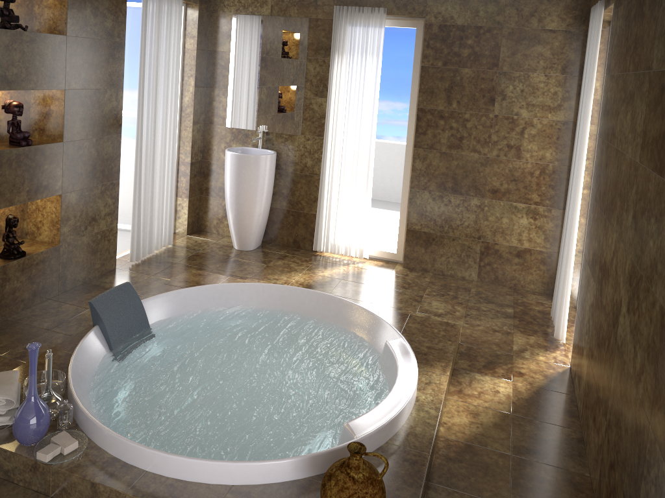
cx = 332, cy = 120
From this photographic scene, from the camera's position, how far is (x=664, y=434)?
1.54 metres

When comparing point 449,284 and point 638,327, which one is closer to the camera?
point 638,327

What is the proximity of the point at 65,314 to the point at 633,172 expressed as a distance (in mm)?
3386

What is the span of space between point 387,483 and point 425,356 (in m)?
1.05

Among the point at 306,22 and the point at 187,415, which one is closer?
the point at 187,415

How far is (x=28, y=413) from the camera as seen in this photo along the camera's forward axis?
2.20 meters

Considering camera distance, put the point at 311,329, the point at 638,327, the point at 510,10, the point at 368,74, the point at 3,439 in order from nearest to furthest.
the point at 638,327 → the point at 3,439 → the point at 311,329 → the point at 510,10 → the point at 368,74

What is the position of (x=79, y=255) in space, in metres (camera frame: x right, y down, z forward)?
(-1.82, 0.98, 4.04)

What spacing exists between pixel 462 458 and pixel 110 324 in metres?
1.94

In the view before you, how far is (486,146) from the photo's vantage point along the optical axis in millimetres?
4658

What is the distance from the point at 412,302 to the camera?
421 cm

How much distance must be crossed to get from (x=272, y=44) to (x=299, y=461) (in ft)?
12.1

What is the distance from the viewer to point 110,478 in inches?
82.1

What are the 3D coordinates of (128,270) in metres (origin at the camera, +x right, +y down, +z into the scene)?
(-1.61, 1.18, 4.42)

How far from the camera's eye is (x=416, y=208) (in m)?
4.88

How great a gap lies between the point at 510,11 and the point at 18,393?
4.07m

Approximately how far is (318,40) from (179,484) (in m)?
3.65

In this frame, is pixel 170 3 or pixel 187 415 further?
pixel 170 3

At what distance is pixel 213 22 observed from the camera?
17.6 ft

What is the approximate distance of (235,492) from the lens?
207 centimetres

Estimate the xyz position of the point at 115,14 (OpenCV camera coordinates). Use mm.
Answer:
(-1601, -781, 4150)

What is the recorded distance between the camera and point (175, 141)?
197 inches

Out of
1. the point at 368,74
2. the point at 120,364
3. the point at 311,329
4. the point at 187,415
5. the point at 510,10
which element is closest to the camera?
the point at 187,415
